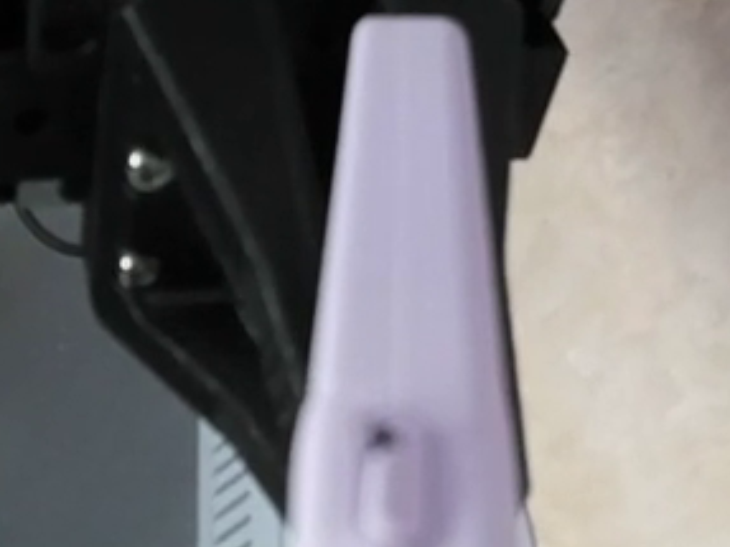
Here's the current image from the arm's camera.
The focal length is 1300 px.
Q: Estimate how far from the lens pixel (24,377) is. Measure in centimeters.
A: ~64.5 cm
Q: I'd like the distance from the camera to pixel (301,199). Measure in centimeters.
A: ~16.1 cm
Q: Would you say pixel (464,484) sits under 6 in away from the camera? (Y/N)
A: Y
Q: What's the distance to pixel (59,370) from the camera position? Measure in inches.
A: ~24.3 in
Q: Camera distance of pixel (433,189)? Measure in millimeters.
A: ~95 mm
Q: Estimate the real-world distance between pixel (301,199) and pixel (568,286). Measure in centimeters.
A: ~24.3 cm
